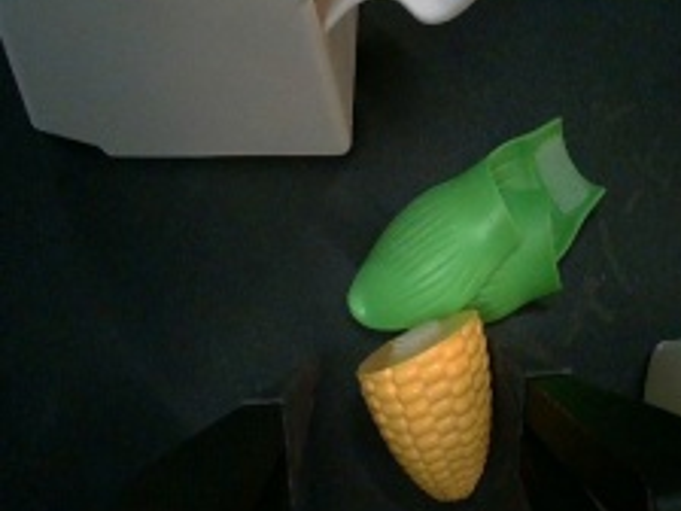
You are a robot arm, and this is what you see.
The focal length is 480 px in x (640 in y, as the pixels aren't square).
How long is the green husk, measured along its longest visible side?
82 millimetres

The green husk — depth?
147 millimetres

